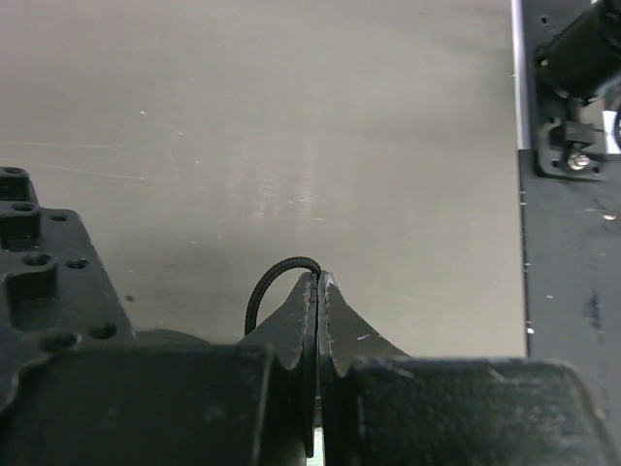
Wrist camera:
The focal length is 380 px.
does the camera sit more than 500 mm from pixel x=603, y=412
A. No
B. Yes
A
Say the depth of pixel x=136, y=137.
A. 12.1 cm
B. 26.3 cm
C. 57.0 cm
B
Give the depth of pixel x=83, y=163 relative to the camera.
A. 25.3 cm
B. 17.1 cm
A
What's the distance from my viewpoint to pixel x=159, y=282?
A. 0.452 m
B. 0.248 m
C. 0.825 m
B
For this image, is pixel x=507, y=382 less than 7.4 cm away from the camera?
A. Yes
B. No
A
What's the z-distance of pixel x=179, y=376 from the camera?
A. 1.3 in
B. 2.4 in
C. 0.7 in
A
